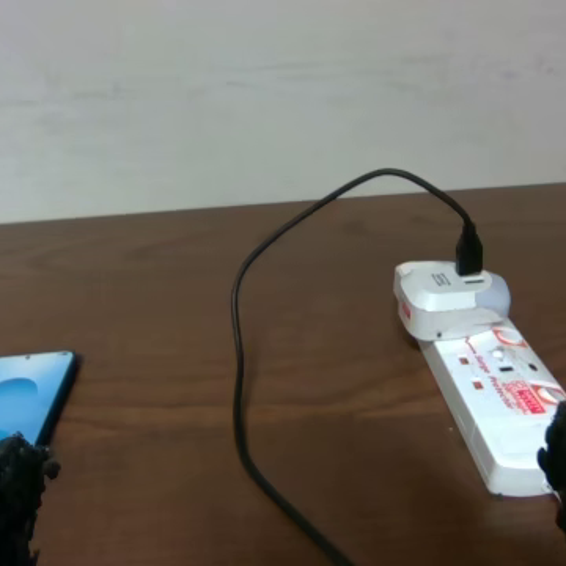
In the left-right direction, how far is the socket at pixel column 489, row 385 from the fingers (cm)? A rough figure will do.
right by 13 centimetres
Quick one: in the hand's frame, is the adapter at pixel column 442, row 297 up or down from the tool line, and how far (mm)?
down by 72 millimetres
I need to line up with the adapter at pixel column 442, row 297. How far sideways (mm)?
right by 106 millimetres
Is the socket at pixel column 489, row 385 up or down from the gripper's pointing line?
down
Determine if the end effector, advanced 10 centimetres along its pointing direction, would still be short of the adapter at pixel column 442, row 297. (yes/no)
yes
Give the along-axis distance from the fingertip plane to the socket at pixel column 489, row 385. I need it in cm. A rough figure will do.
17 centimetres
